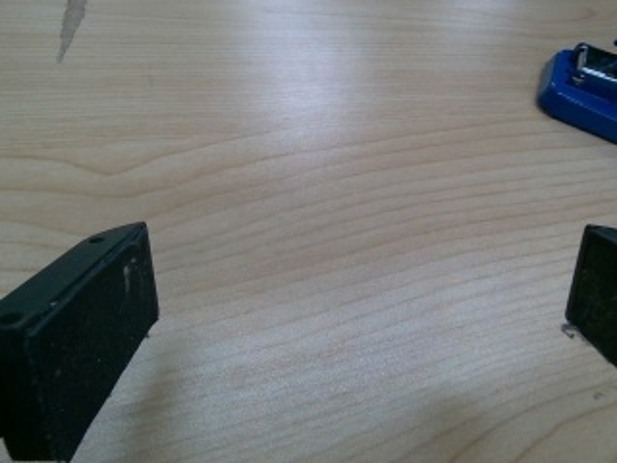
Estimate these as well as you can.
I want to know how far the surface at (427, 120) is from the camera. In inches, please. approx. 7.0 in
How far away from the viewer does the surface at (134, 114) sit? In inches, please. approx. 6.3 in
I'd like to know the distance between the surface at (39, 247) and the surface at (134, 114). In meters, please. approx. 0.062 m
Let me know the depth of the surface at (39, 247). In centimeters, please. approx. 12.2 cm
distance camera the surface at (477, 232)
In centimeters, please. approx. 14.4 cm
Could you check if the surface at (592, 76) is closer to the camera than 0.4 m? yes
